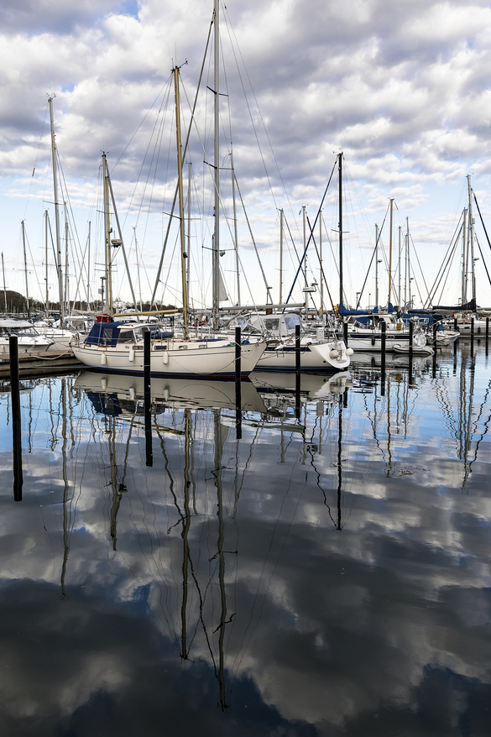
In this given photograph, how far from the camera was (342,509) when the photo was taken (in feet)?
25.2

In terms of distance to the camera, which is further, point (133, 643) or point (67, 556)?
point (67, 556)

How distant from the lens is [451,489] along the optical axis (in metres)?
8.54

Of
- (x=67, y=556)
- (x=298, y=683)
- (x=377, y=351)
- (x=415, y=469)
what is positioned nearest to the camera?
(x=298, y=683)

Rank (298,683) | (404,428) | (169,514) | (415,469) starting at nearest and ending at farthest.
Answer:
(298,683) < (169,514) < (415,469) < (404,428)

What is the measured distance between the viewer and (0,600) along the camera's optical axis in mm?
5125

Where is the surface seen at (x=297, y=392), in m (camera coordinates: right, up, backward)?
(2.04, -0.93, -19.64)

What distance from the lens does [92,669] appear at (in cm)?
417

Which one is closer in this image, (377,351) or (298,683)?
(298,683)

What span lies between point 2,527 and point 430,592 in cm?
559

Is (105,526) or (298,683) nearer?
(298,683)

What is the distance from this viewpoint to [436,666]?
4241 millimetres

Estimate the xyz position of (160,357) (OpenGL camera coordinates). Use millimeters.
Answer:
(-3929, 528, -22853)

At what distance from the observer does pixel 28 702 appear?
379 centimetres

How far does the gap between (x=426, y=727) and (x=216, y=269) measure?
1924 centimetres

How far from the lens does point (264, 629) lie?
15.4ft

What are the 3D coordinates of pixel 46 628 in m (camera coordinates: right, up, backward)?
(-1.85, -2.41, -4.67)

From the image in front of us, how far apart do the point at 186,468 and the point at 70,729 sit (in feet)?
20.6

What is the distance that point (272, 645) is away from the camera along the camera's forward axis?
4.46 m

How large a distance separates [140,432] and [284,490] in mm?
5626

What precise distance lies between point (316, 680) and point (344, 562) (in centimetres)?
205

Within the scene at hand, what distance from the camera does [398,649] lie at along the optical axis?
443cm

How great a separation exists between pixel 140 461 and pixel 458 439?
7.60 metres
